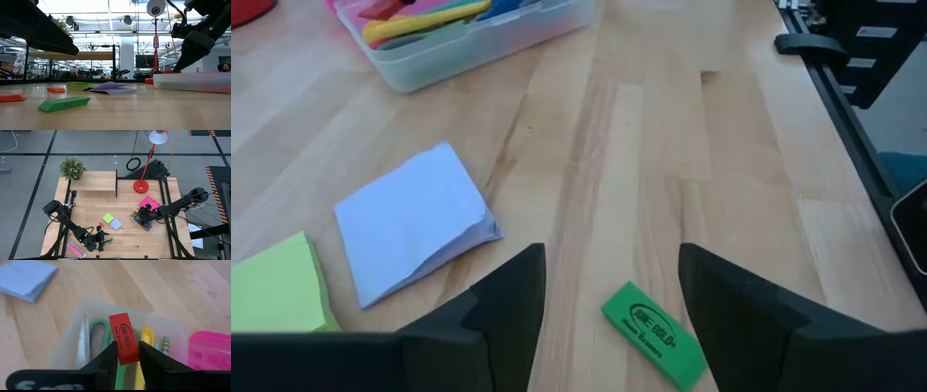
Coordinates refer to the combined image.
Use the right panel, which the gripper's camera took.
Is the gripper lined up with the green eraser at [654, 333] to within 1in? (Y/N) N.
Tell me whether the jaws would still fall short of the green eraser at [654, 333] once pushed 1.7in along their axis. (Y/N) N.
